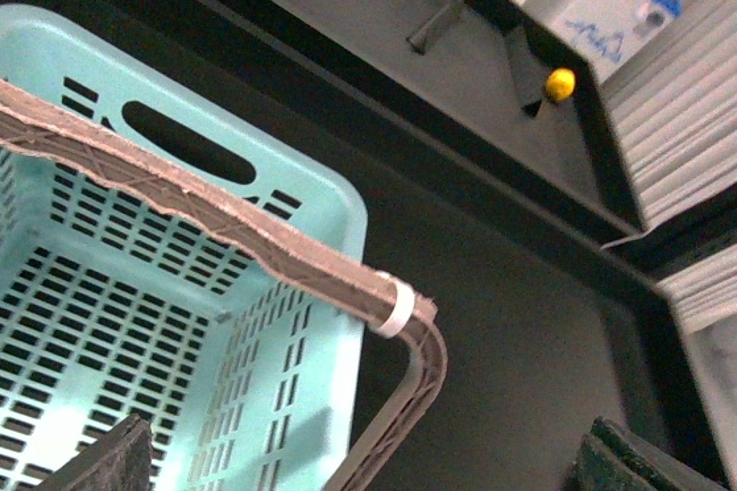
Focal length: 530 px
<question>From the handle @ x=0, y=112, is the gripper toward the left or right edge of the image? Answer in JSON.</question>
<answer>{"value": "right"}</answer>
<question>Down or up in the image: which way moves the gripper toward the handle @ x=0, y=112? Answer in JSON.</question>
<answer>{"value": "up"}</answer>
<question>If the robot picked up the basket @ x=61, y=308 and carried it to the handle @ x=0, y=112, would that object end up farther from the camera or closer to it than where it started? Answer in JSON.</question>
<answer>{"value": "closer"}</answer>
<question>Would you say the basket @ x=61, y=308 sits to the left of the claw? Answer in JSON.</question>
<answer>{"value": true}</answer>
